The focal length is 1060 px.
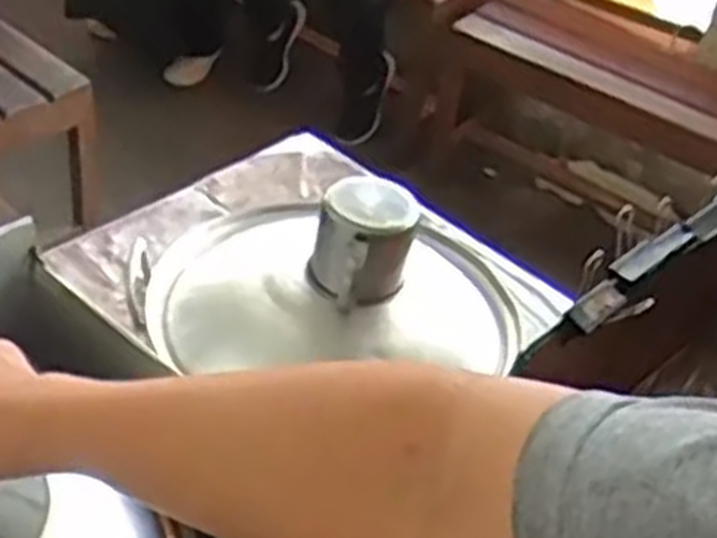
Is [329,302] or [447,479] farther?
[329,302]

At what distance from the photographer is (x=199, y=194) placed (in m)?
1.35

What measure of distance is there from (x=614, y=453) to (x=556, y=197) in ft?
8.19

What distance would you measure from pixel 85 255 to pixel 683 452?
1000 mm

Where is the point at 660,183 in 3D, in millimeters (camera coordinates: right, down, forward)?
(715, -200, 2592)

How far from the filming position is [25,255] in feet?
2.68

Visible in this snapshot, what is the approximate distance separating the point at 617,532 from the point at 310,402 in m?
0.14

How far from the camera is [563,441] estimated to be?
1.167ft

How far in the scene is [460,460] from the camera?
382 mm

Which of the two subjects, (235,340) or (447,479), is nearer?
(447,479)

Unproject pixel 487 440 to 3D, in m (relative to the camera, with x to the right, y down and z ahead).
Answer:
(0.046, 0.061, 0.379)

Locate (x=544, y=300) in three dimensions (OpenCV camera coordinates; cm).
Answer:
(21.6, 3.8, 125.7)

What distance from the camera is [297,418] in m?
0.41

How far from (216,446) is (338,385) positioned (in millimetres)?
61

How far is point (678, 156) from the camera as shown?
7.824ft

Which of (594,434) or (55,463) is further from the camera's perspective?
(55,463)

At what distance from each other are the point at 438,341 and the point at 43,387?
0.50m

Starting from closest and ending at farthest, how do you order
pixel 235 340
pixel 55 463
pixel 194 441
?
pixel 194 441
pixel 55 463
pixel 235 340

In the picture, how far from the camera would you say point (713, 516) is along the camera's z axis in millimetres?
299

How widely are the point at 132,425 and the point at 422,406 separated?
0.14 meters

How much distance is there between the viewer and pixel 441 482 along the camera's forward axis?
1.265 ft

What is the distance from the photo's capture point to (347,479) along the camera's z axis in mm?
405

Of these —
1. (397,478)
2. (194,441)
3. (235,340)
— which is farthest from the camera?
(235,340)
